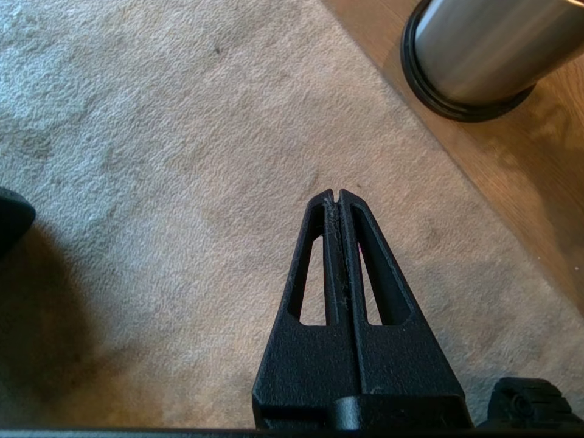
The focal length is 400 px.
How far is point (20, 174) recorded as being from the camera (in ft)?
2.14

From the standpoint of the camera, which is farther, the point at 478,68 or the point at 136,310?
the point at 136,310

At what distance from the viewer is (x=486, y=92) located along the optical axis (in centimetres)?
56.4

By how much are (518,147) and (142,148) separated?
0.61m

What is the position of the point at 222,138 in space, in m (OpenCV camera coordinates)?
(-0.111, -0.129, 0.646)

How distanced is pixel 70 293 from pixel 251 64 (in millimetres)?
470

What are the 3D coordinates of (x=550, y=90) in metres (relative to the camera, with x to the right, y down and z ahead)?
(0.427, -0.211, 0.645)

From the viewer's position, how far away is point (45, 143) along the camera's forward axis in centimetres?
65.2

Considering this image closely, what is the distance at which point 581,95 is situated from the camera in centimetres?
64.4

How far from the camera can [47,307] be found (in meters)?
0.64

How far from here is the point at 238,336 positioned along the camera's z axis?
63.3cm

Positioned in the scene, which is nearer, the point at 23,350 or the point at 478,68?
the point at 478,68

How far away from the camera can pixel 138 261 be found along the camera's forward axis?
640 millimetres

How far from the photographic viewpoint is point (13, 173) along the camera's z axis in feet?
2.14

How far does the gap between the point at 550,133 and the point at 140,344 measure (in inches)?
29.44

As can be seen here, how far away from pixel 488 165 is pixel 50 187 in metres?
0.71
